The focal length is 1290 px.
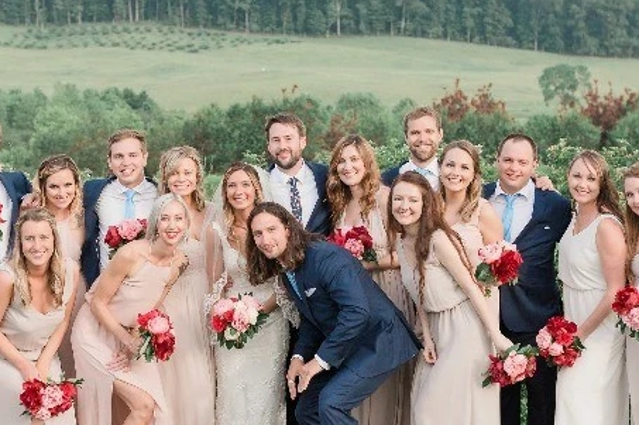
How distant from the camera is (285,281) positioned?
843cm

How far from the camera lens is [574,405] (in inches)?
343

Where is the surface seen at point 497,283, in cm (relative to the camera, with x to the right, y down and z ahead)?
(112, 44, 832)

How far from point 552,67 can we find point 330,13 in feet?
46.6

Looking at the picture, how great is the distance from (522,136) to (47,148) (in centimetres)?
4196

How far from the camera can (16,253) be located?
838 centimetres

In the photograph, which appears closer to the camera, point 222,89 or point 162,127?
point 162,127

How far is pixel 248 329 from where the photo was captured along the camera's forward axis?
8.27m

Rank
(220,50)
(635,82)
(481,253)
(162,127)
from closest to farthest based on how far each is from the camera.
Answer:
(481,253) → (162,127) → (635,82) → (220,50)

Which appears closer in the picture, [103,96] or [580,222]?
[580,222]

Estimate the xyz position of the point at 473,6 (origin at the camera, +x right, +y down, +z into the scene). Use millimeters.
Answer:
(8076, -10814, 67879)

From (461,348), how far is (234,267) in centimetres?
157

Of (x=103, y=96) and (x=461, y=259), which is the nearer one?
(x=461, y=259)

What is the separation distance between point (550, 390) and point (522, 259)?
0.94m

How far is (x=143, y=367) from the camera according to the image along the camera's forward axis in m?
8.71

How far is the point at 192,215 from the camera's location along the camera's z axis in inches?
351

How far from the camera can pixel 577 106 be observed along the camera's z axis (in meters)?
47.8

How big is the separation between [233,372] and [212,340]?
0.26 metres

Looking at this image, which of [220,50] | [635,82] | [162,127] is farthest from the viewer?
[220,50]

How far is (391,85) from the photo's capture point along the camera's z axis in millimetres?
61758

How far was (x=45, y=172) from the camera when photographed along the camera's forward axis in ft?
28.7

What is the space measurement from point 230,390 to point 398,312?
1323 millimetres

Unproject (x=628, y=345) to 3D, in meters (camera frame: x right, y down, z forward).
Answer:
(2.05, 0.87, 8.81)
